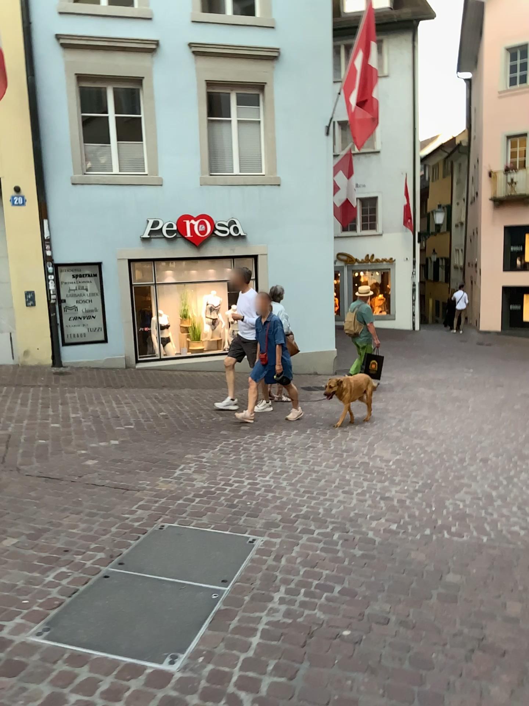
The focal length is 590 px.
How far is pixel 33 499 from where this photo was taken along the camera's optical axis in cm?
370

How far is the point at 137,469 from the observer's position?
445cm

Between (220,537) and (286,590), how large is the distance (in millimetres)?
660

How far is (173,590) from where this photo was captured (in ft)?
8.90

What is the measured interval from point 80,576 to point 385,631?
4.69ft

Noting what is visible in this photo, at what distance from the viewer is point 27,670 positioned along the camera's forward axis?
2.09 m

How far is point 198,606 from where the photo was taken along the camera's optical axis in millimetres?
2586

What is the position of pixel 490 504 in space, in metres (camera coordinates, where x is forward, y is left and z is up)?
(4.21, -1.63, -1.14)

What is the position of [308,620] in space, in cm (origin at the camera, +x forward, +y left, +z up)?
(252, -19, -118)

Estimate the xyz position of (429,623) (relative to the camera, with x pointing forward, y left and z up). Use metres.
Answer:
(2.57, -0.73, -1.22)

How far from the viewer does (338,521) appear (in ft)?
12.2

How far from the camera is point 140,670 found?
213 centimetres

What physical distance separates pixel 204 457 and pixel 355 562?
201 centimetres

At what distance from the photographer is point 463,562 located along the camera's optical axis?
321cm

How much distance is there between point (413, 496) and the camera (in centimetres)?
427
